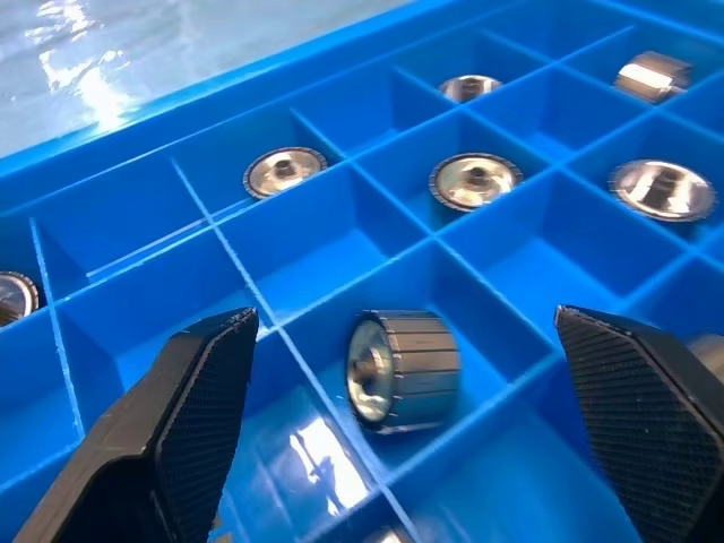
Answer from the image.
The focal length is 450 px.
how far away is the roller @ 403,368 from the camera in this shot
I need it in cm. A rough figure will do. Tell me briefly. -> Depth: 12 centimeters.
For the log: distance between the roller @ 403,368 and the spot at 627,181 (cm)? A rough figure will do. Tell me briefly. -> Best guess: 11 centimeters.
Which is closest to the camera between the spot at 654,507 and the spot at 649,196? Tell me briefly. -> The spot at 654,507 is the nearer one.
